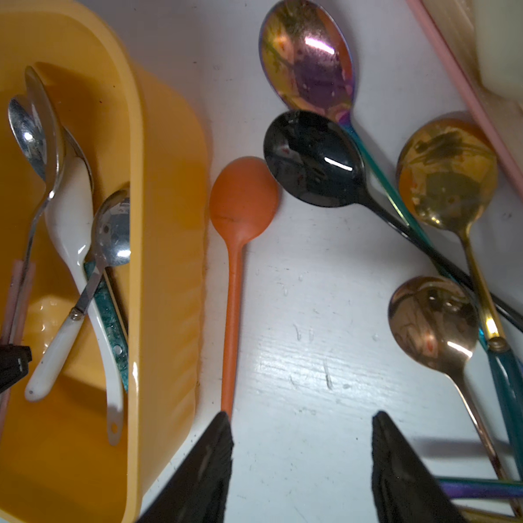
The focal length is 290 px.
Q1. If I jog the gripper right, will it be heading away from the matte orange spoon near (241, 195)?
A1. Yes.

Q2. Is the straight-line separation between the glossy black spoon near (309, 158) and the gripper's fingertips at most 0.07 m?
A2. No.

